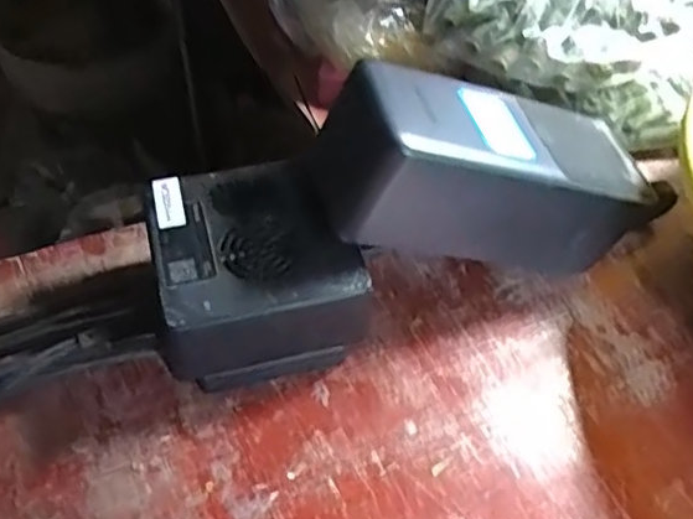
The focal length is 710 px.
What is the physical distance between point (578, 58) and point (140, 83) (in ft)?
3.090

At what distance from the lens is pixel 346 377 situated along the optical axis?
0.937 ft

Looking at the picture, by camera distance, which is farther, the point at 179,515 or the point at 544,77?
the point at 544,77

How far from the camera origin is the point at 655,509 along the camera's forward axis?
0.851 ft

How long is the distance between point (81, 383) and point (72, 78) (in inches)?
37.58

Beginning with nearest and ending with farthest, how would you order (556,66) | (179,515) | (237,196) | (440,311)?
(179,515) → (237,196) → (440,311) → (556,66)

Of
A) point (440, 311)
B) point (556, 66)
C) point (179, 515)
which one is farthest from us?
point (556, 66)

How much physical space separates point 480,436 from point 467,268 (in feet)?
0.265

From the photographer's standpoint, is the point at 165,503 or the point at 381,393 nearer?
the point at 165,503

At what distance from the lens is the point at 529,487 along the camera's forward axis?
0.857ft

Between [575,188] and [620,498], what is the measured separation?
0.114 metres

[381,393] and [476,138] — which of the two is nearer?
[476,138]

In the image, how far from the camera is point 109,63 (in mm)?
1111

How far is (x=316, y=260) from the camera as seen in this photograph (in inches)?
10.29

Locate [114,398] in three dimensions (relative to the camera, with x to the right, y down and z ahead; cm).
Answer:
(-9.1, 5.5, 27.5)

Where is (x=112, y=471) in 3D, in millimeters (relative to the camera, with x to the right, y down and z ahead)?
(-86, 78, 257)

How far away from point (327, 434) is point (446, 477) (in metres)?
0.047

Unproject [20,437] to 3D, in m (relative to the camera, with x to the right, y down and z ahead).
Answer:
(-0.124, 0.068, 0.263)

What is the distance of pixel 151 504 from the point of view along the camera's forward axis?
250 mm

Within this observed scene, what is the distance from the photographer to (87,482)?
0.835 feet

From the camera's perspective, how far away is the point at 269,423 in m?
0.272

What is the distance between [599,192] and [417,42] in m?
0.159

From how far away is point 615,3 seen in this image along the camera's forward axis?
347mm
